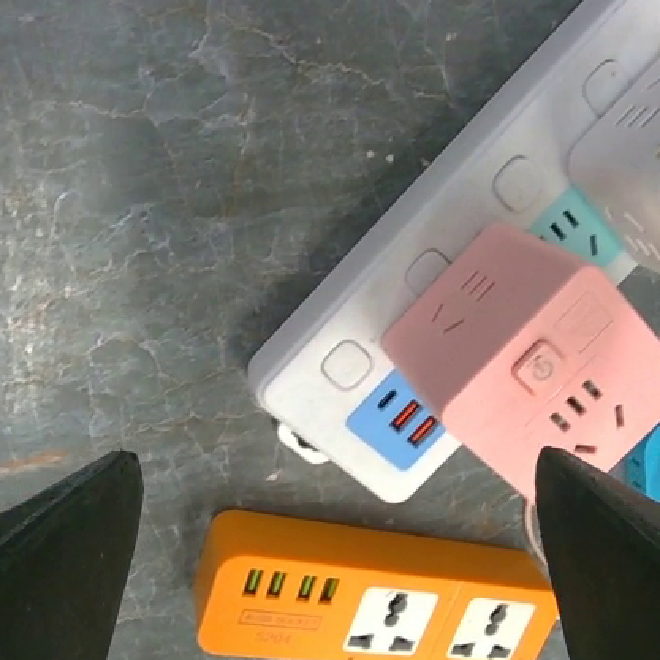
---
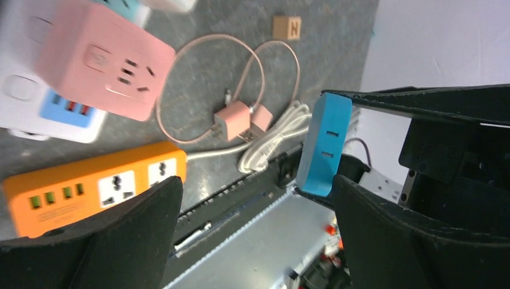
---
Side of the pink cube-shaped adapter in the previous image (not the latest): right.
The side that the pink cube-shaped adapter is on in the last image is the left.
